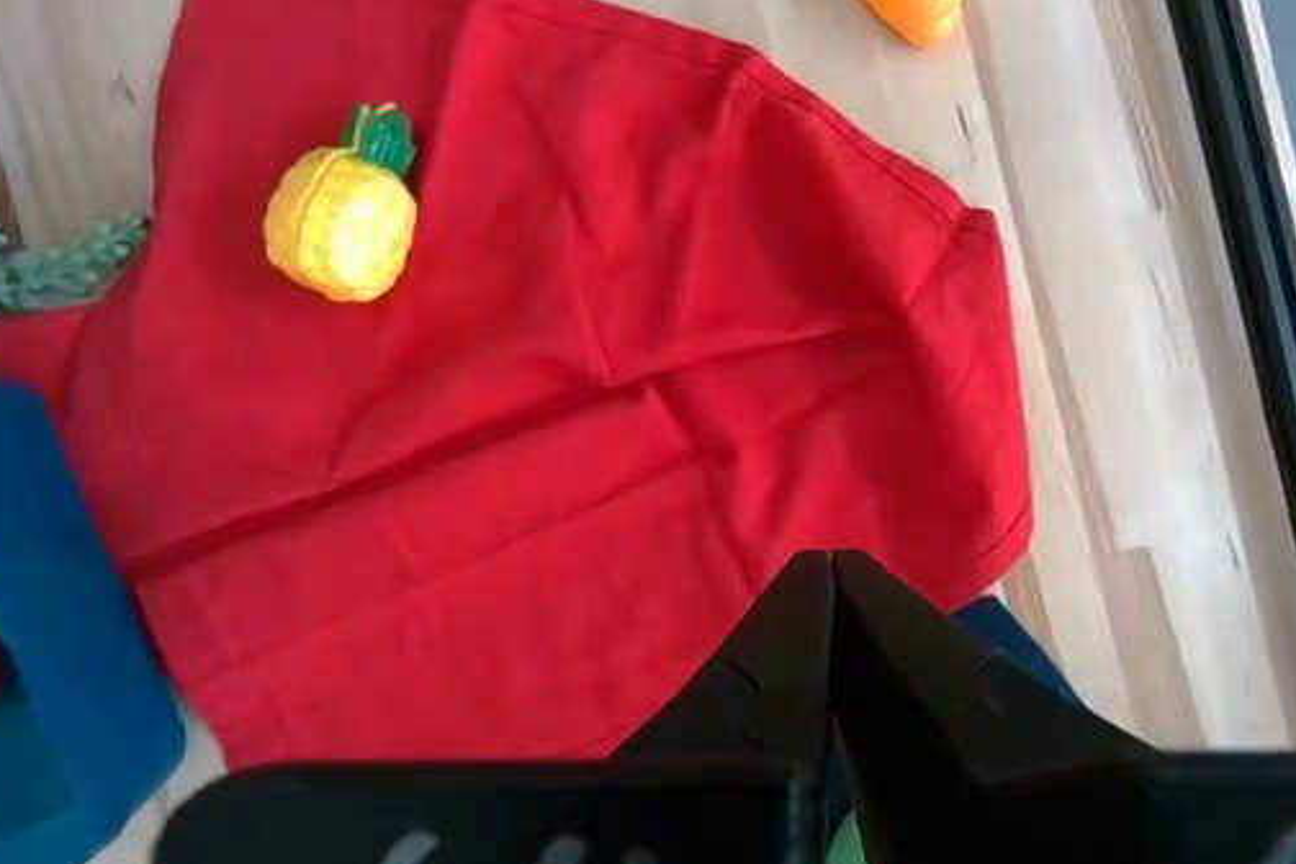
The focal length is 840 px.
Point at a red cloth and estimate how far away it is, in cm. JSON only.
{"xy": [461, 492], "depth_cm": 33.5}
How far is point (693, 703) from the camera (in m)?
0.065
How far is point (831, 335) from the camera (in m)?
0.353
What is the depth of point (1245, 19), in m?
0.370
